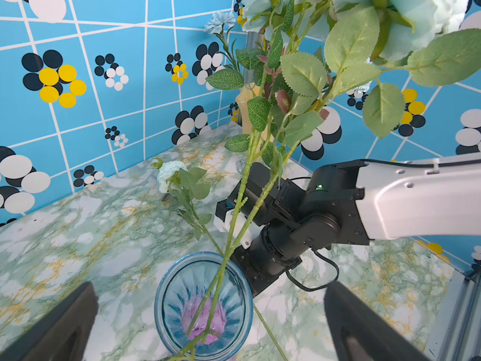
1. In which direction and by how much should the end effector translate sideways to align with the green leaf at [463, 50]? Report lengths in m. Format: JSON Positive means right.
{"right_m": 0.174}
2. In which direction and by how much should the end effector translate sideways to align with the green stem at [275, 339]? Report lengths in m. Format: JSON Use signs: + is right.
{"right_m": 0.121}
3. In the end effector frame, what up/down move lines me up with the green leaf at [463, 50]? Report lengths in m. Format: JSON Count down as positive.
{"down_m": -0.078}
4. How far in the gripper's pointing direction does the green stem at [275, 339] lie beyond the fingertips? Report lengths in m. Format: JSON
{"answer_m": 0.171}
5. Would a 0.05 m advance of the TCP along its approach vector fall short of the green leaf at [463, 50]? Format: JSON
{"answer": true}
